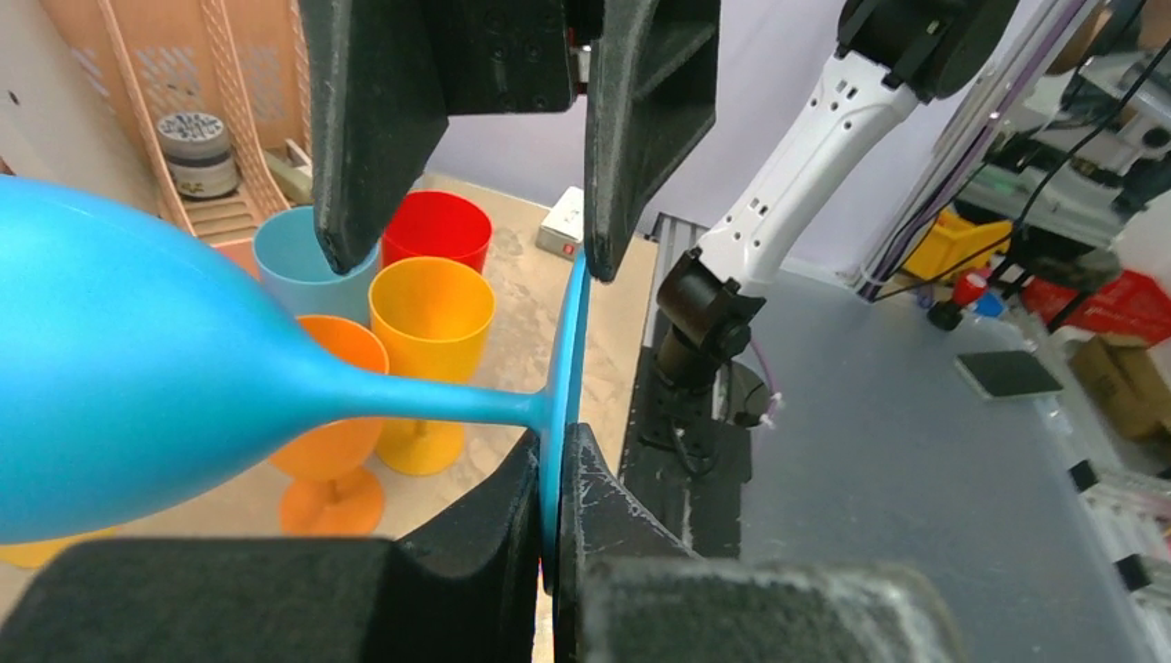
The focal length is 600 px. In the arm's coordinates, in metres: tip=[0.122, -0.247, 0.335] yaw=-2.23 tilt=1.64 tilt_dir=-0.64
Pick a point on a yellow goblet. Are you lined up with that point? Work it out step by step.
Yellow goblet: at (432, 300)
Where the gripper would land if lowered vertically: (563, 437)
Gap right in the picture ~ -0.074 m
Gap up in the picture ~ 0.246 m
Picture right, in the arm's axes = (cos(yaw), sin(yaw)) = (cos(-2.23), sin(-2.23)) = (-0.612, -0.790)
Picture up, in the arm's axes = (-sin(yaw), cos(yaw)) = (0.790, -0.612)
Move = gap right * picture right + gap up * picture up = -0.074 * (-0.612, -0.790) + 0.246 * (0.790, -0.612) = (0.240, -0.092) m
New position = tip + move = (0.122, -0.247) + (0.240, -0.092) = (0.362, -0.339) m
Distance to move = sqrt(0.240**2 + (-0.092)**2) = 0.257 m
Lined up (within 0.02 m)? 0.257 >= 0.02, so no
